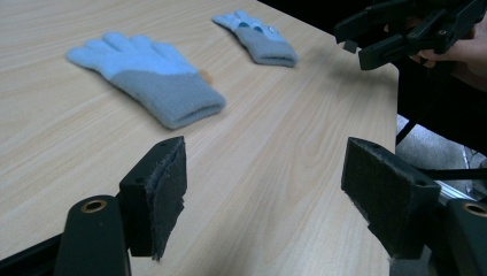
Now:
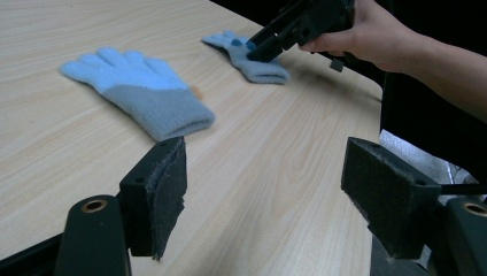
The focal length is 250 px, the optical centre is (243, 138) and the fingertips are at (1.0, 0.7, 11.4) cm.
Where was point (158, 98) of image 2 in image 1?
[167, 83]
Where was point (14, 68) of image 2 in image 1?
[20, 55]
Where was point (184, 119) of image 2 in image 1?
[194, 104]
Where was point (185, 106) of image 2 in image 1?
[195, 91]
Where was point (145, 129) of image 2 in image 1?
[154, 115]
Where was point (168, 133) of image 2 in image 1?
[178, 119]
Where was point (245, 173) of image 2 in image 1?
[258, 158]
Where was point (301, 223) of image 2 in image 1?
[317, 210]
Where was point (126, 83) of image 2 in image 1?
[134, 68]
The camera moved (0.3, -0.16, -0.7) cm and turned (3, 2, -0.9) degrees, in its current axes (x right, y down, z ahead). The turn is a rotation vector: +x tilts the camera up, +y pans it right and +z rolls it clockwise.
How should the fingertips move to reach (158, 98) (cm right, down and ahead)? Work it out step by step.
In image 1: (167, 83)
Lens distortion: small
Without the rotation = (167, 83) rotated by (-3, -2, 0.9) degrees = (159, 95)
Disparity in y = 95 − 98 = -3 px, too small to triangulate
Depth ≈ 20.0 cm
Right of the camera = (x − centre x) × depth ÷ focal length = (158 − 243) × 20.0 ÷ 250 = -6.8 cm
Down from the camera = (y − centre y) × depth ÷ focal length = (98 − 138) × 20.0 ÷ 250 = -3.2 cm
Offset = (right, down, depth) − fingertips = (-6.8, -3.2, 20.0) − (1.0, 0.7, 11.4) = (-7.8, -3.9, 8.6) cm
Between the fingers? no
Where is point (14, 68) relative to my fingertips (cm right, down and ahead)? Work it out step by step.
In image 1: (20, 55)
Lens distortion: small
Without the rotation = (20, 55) rotated by (-3, -2, 0.9) degrees = (9, 63)
Disparity in x = 9 − 14 = -5 px, too small to triangulate
Depth ≈ 19.9 cm
Right of the camera ≈ -18.4 cm
Down from the camera ≈ -5.6 cm
Offset = (right, down, depth) − fingertips = (-18.4, -5.6, 19.9) − (1.0, 0.7, 11.4) = (-19.4, -6.3, 8.5) cm
Between the fingers? no
